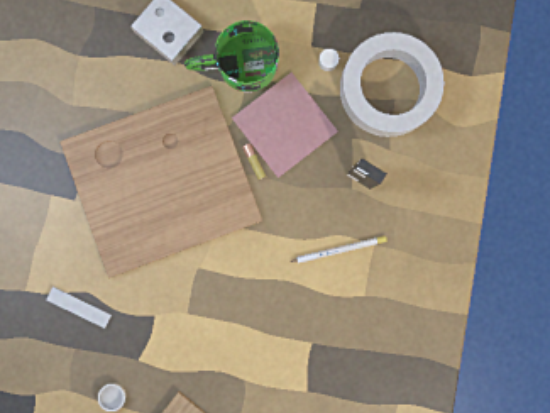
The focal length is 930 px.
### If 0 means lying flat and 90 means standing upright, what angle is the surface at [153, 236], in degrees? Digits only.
0

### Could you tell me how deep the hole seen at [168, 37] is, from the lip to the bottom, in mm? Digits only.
20

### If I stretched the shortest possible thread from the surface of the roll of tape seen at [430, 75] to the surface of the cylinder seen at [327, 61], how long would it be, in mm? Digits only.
10

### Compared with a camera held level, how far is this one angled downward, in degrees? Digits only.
88

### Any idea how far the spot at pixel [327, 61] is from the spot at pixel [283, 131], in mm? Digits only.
97

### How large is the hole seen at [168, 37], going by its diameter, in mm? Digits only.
14

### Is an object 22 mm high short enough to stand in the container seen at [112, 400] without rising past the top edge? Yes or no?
No

